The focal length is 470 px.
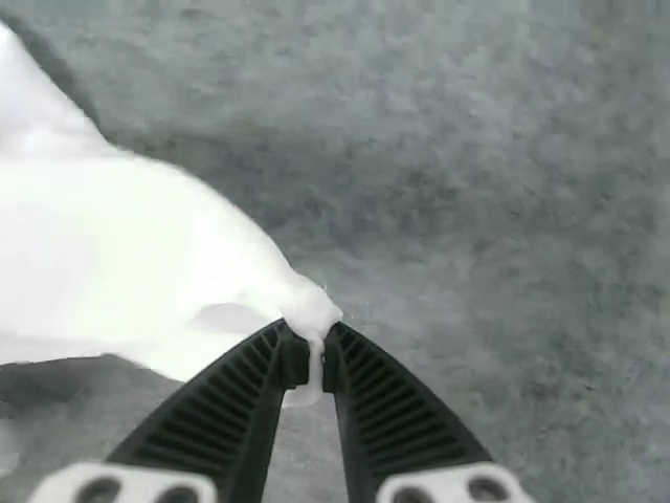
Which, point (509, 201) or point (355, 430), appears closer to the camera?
point (355, 430)

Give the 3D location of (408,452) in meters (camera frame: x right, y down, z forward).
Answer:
(0.011, 0.035, 0.083)

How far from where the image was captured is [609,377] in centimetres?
22.0

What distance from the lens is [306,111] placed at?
7.50 inches

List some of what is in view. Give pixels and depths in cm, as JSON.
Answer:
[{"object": "white shirt", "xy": [126, 271], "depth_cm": 16.4}]

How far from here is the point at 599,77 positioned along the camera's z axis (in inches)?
7.68

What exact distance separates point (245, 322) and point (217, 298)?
0.013 metres

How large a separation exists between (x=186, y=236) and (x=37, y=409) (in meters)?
0.121

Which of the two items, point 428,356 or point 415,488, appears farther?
point 428,356

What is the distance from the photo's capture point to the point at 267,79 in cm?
18.7

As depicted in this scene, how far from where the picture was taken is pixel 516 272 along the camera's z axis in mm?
209

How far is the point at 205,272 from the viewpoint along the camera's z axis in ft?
0.527

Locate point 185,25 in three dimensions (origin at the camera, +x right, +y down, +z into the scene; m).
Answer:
(-0.061, -0.087, 0.182)

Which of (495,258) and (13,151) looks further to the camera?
(495,258)

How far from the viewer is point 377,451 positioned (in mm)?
85

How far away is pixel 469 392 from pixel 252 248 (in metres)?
0.128

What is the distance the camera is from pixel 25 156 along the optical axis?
0.154 m
